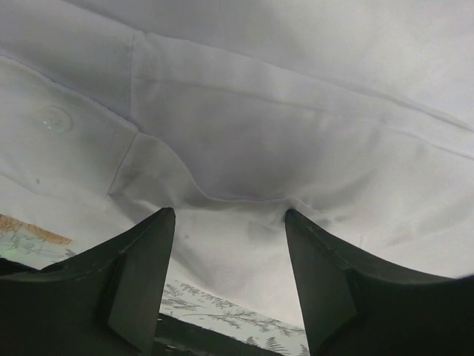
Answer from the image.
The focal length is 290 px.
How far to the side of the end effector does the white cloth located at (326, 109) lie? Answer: Right by 38 millimetres.
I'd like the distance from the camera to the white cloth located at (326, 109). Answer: Approx. 110 millimetres.
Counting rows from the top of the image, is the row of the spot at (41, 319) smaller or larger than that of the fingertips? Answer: Larger.
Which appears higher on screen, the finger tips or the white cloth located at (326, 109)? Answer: The white cloth located at (326, 109).
